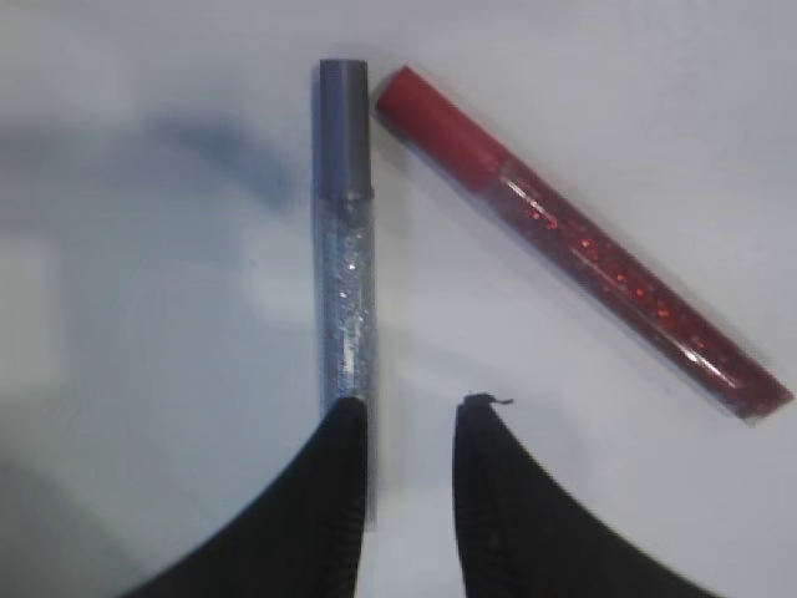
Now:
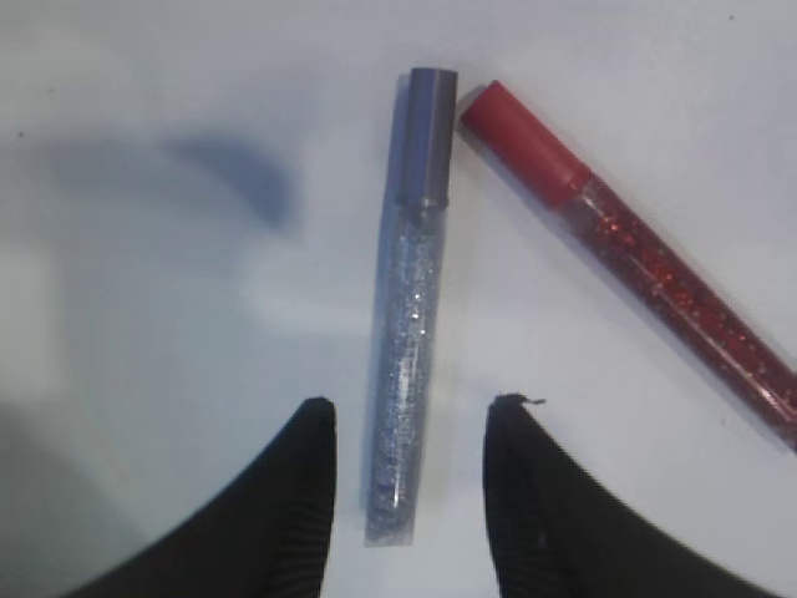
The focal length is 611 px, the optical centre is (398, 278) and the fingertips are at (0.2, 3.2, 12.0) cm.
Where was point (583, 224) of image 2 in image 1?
[507, 206]
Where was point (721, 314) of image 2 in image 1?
[649, 286]
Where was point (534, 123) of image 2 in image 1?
[448, 108]
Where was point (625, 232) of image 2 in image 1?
[548, 210]
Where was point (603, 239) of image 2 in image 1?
[527, 220]
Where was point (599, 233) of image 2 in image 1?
[523, 214]
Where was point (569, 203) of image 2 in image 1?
[492, 187]
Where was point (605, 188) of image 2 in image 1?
[524, 168]
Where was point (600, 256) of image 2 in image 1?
[527, 235]
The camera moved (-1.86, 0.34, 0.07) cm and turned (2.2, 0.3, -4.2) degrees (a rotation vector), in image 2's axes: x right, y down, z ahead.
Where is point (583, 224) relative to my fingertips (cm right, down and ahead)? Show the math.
In image 1: (507, 206)
Lens distortion: small
Without the rotation = (507, 206) rotated by (-2.2, -0.3, 4.2) degrees = (507, 238)
Parallax in x = 507 − 583 = -76 px
Pixels from centre = 507 − 398 = 109 px
Depth = (focal length × move right − pixels from centre × move ahead) / parallax = (611 × (-1.86) − 109 × 0.07) / (-76) = (-1136.46 − 7.63) / (-76) = -1144.09 / (-76) = 15.1 cm
Right of the camera = (x − centre x) × depth / focal length = (583 − 398) × 15.1 / 611 = 4.6 cm
Down from the camera = (y − centre y) × depth / focal length = (224 − 278) × 15.1 / 611 = -1.3 cm
Offset = (right, down, depth) − fingertips = (4.6, -1.3, 15.1) − (0.2, 3.2, 12.0) = (4.4, -4.5, 3.1) cm
Between the fingers? no
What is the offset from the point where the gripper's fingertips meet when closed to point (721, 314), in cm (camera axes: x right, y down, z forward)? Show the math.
In image 1: (649, 286)
Lens distortion: small
Without the rotation = (649, 286) rotated by (-2.2, -0.3, 4.2) degrees = (644, 328)
Parallax in x = 644 − 721 = -77 px
Pixels from centre = 644 − 398 = 246 px
Depth = (focal length × move right − pixels from centre × move ahead) / parallax = (611 × (-1.86) − 246 × 0.07) / (-77) = (-1136.46 − 17.22) / (-77) = -1153.68 / (-77) = 15.0 cm
Right of the camera = (x − centre x) × depth / focal length = (721 − 398) × 15.0 / 611 = 7.9 cm
Down from the camera = (y − centre y) × depth / focal length = (314 − 278) × 15.0 / 611 = 0.9 cm
Offset = (right, down, depth) − fingertips = (7.9, 0.9, 15.0) − (0.2, 3.2, 12.0) = (7.7, -2.3, 3.0) cm
Between the fingers? no
